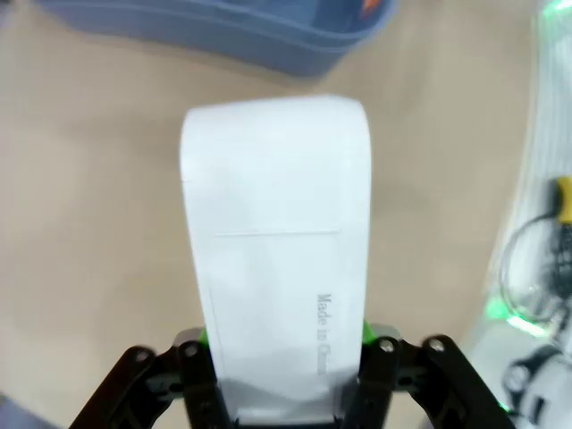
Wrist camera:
[INFO] pixel 189,48 distance from viewpoint: 0.239 m
[INFO] camera depth of the clock near 278,242: 0.091 m
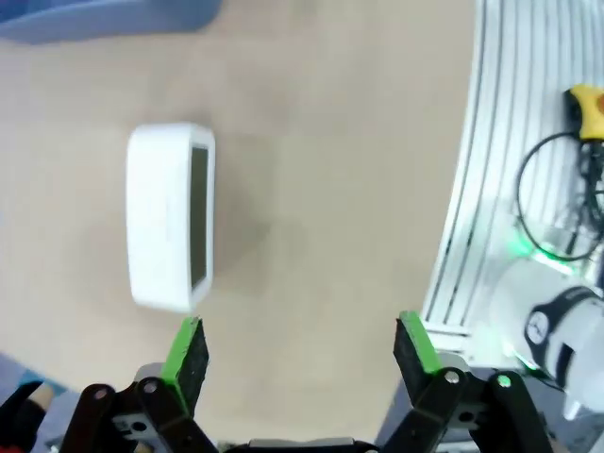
[INFO] the standing clock near 169,216 distance from viewpoint: 0.229 m
[INFO] camera depth of pixel 199,133: 0.243 m
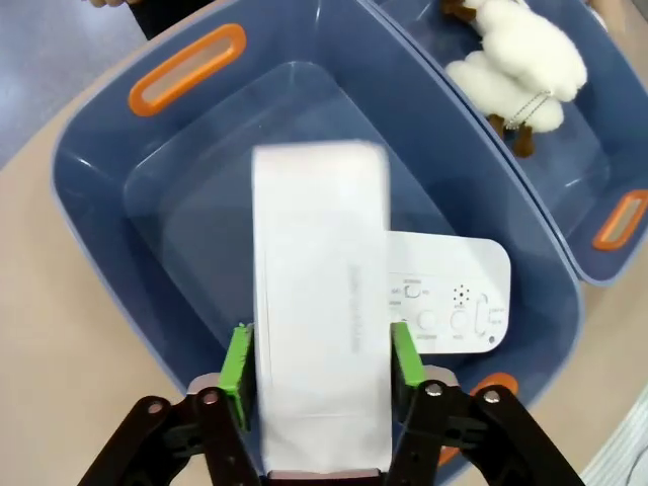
[INFO] pixel 349,14 distance from viewpoint: 0.189 m
[INFO] camera depth of the white digital clock near 321,305: 0.122 m
